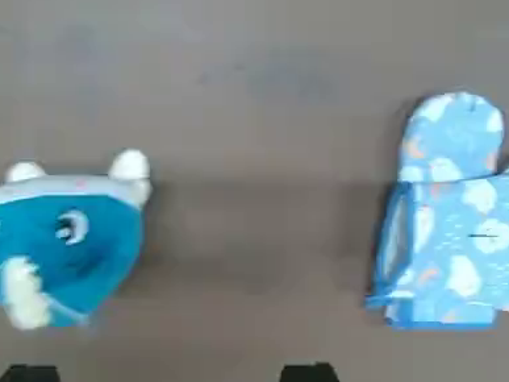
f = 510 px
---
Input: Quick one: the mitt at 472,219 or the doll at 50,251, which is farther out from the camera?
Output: The mitt
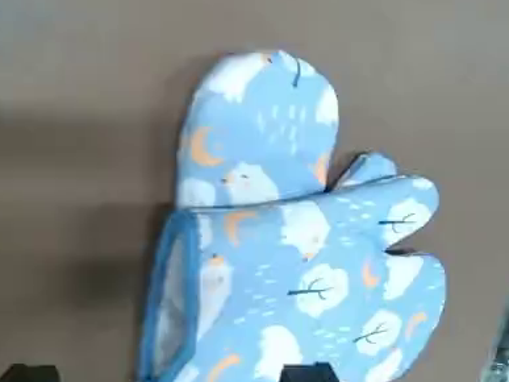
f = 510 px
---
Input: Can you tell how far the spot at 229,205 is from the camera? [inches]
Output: Around 12.4 in
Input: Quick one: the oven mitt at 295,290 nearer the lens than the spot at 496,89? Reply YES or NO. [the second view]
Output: YES
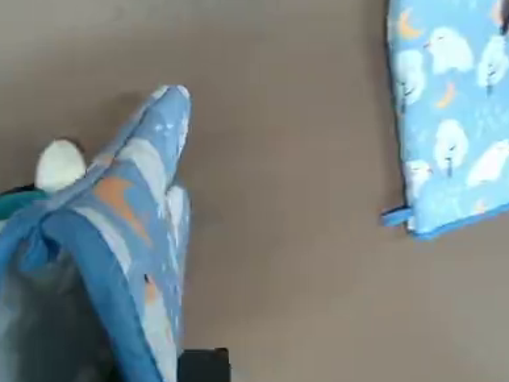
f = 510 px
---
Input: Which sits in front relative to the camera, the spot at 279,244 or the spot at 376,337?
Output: The spot at 279,244
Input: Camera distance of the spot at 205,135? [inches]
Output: Around 16.3 in
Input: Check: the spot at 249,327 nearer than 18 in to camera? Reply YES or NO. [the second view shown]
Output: YES
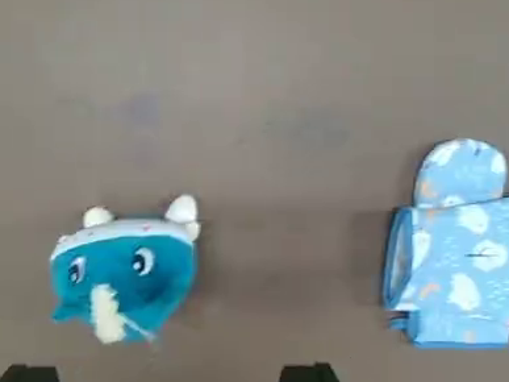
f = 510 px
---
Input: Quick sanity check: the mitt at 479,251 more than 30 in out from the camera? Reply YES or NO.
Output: NO
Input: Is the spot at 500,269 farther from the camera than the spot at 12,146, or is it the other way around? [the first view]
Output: The spot at 500,269
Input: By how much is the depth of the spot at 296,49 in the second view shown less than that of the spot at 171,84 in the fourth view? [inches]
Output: 10.3 in
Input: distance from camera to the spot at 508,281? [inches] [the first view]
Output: Around 22.7 in
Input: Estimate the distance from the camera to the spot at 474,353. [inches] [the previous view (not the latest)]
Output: Around 24.6 in
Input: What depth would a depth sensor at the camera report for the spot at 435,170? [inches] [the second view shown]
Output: Around 16.7 in
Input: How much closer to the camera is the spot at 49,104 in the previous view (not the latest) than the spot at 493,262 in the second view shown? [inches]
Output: 5.1 in
